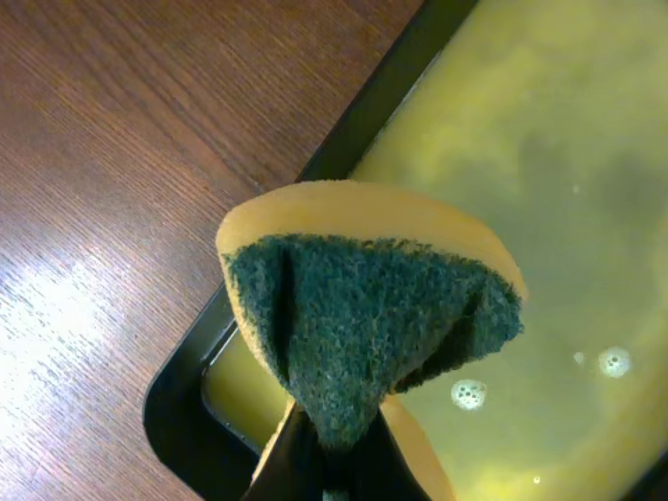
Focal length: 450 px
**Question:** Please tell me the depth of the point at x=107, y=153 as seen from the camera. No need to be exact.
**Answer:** 9 inches

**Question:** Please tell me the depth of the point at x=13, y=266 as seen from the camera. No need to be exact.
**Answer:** 9 inches

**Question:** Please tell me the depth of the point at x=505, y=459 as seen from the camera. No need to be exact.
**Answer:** 8 inches

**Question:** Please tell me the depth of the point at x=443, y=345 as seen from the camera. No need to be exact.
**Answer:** 3 inches

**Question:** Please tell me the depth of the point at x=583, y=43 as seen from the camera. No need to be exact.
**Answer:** 7 inches

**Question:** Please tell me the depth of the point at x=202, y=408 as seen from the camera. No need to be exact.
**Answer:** 8 inches

